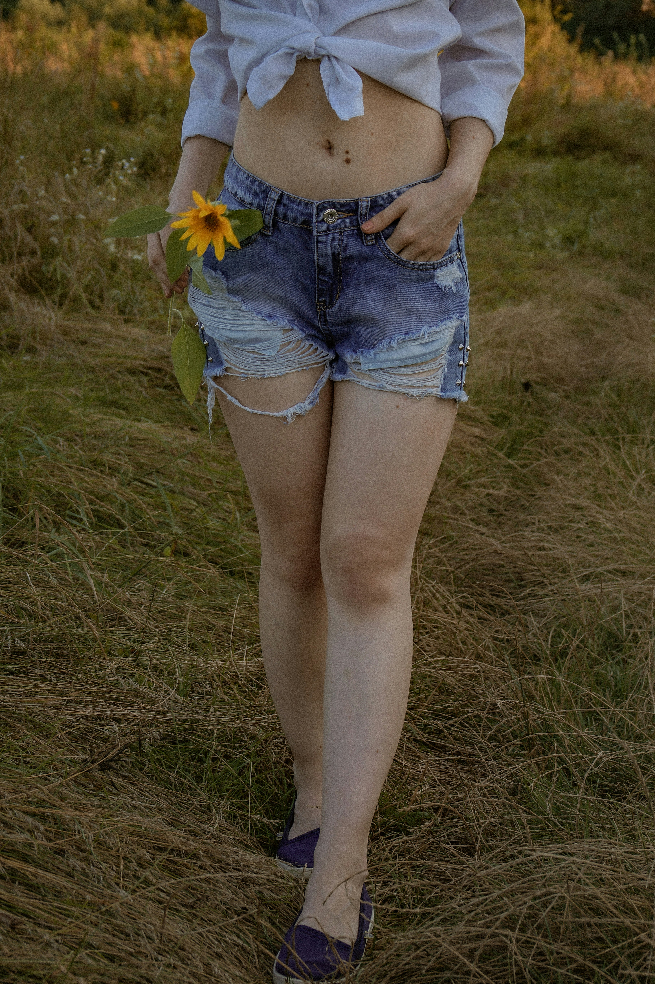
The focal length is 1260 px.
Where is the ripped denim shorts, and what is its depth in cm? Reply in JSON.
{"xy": [331, 300], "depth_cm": 151.7}
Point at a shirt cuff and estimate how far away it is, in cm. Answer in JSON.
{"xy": [476, 108], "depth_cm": 153.8}
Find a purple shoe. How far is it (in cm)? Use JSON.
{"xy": [297, 849], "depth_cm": 176.5}
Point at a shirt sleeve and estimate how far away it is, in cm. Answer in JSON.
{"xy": [211, 88], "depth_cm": 167.8}
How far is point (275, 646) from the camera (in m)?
1.729
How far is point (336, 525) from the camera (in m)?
1.542
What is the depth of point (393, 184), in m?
1.497
